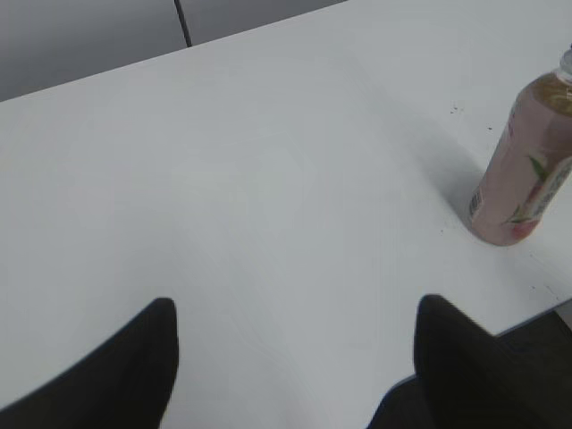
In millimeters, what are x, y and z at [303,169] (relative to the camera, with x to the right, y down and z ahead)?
(19, -33, 469)

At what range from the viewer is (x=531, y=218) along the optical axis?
1.169 feet

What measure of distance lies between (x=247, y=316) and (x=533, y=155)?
252 mm

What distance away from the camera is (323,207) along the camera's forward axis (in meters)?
0.436

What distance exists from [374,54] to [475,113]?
157mm

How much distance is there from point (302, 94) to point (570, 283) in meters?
0.343

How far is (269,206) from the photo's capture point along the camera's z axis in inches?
17.42

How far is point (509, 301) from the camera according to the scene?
1.193 ft

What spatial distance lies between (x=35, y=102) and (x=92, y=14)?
5.88 inches

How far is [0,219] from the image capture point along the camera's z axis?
455 millimetres

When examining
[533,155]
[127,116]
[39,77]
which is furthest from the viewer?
[39,77]

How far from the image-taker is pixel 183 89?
569 millimetres

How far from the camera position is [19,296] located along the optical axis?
0.400m

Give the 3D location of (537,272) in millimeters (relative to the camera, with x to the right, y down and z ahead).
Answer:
(214, 62, 378)

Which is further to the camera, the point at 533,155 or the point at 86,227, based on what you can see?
the point at 86,227

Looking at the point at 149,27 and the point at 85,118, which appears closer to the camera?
the point at 85,118

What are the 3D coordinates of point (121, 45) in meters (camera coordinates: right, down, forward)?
(-0.247, -0.232, 0.665)

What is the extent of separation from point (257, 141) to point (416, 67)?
0.236m

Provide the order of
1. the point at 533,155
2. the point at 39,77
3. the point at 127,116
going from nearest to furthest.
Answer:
the point at 533,155 < the point at 127,116 < the point at 39,77

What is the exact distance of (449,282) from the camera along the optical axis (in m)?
0.379

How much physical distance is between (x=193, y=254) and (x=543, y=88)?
31.1 centimetres

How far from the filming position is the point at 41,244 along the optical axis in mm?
433
